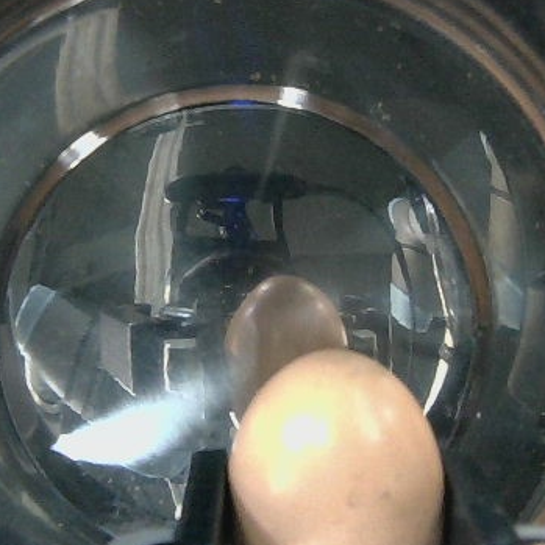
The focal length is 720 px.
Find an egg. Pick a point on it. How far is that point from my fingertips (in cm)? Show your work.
Where the fingertips would meet: pixel (330, 493), depth ≈ 16.0 cm
Egg: pixel (334, 461), depth ≈ 13.0 cm
Ahead = object depth − fingertip depth = 13.0 − 16.0 = -3.0 cm
Right of the fingertips ≈ -0.1 cm
Down from the fingertips ≈ -1.7 cm
Total distance = √(ahead² + right² + down²) = √((-3.0)² + (-0.1)² + (-1.7)²) = 3.4 cm
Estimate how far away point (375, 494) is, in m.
0.13
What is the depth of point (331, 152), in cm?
20.0
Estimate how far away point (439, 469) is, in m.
0.14
